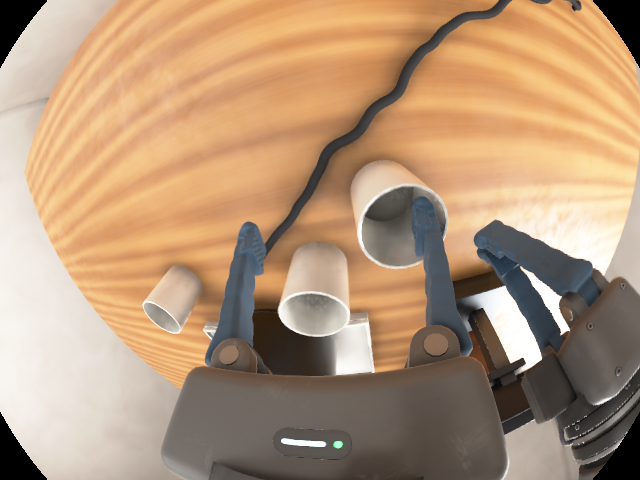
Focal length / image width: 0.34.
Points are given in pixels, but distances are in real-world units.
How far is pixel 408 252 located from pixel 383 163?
8.3 cm

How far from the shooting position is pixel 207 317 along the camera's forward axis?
1.177 feet

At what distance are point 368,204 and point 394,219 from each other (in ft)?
0.33

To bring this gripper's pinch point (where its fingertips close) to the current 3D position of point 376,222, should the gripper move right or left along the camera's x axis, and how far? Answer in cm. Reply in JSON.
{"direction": "right", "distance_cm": 4.9}

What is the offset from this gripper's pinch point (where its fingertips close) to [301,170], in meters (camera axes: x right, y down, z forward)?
(-0.031, -0.058, 0.036)

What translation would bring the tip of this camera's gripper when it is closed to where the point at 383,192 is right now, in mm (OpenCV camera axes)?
(29, -18, -41)

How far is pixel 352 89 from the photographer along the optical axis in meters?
0.17

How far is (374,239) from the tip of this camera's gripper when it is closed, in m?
0.04

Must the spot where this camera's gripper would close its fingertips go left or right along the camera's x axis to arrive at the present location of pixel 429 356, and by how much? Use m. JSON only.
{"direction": "right", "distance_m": 0.023}

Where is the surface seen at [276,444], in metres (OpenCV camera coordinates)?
(-0.010, 0.049, 0.036)

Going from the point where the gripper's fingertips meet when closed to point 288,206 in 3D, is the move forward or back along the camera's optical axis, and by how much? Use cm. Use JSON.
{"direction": "forward", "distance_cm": 5.8}

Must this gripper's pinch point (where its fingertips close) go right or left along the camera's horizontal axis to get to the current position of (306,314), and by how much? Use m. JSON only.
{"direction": "left", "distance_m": 0.028}

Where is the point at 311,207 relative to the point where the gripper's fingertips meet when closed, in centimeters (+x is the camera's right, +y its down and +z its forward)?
(-2.1, -2.3, 5.7)

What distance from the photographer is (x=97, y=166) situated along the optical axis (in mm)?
208

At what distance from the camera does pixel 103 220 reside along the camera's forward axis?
10.29 inches

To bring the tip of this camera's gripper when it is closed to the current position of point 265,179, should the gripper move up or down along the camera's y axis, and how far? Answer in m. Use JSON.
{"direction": "up", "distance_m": 0.051}

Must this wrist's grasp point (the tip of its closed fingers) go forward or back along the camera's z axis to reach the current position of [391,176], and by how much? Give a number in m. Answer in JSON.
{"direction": "back", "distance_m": 0.026}

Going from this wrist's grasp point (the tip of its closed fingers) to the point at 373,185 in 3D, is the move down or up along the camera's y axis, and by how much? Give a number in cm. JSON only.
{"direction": "up", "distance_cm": 2.7}

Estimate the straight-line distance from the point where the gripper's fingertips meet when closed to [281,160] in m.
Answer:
0.09

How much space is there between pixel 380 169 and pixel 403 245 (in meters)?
0.07
